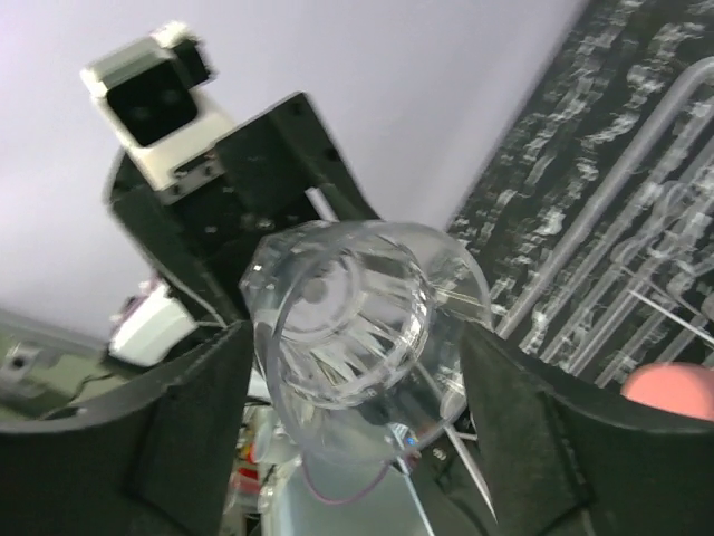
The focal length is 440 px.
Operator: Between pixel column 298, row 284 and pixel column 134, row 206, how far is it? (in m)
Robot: Estimated: 0.133 m.
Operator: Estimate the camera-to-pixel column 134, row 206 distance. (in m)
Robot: Around 0.220 m.
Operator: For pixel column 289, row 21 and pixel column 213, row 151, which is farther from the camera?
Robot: Pixel column 289, row 21, it's more distant.
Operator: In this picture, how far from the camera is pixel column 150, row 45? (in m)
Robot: Approximately 0.220 m.
